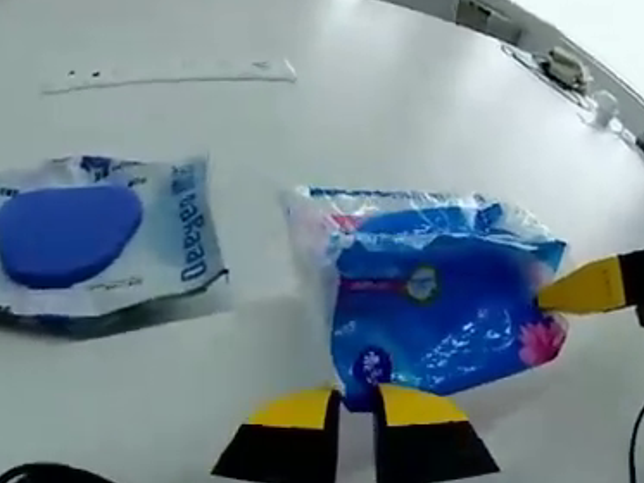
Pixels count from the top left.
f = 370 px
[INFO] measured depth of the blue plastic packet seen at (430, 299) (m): 0.135
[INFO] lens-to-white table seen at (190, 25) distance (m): 0.441
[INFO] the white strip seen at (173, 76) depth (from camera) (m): 0.335
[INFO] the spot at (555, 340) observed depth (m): 0.160
